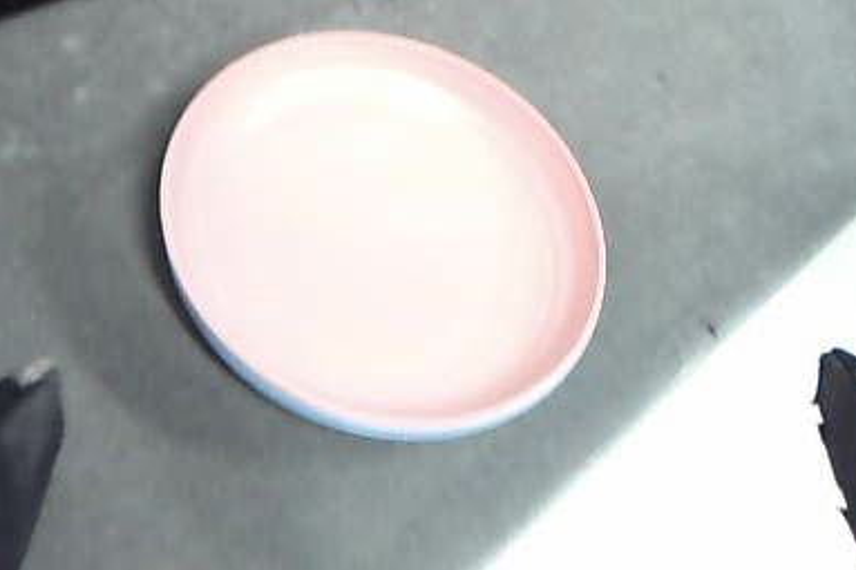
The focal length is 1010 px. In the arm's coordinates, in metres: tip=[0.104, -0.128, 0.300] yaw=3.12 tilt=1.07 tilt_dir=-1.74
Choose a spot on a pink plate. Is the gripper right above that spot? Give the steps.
Pink plate: at (383, 229)
Spot straight below the gripper: below the image
Offset right in the image ≈ 0.041 m
Offset up in the image ≈ 0.217 m
Image right, in the arm's axes = (cos(yaw), sin(yaw)) = (cos(3.12), sin(3.12)) = (-1.000, 0.022)
Image up, in the arm's axes = (-sin(yaw), cos(yaw)) = (-0.022, -1.000)
Move = offset right × image right + offset up × image up = 0.041 × (-1.000, 0.022) + 0.217 × (-0.022, -1.000) = (-0.046, -0.216) m
New position = tip + move = (0.104, -0.128) + (-0.046, -0.216) = (0.058, -0.344) m
Distance to move = √((-0.046)² + (-0.216)²) = 0.221 m
Lined up (within 0.02 m)? 0.221 ≥ 0.02, so no
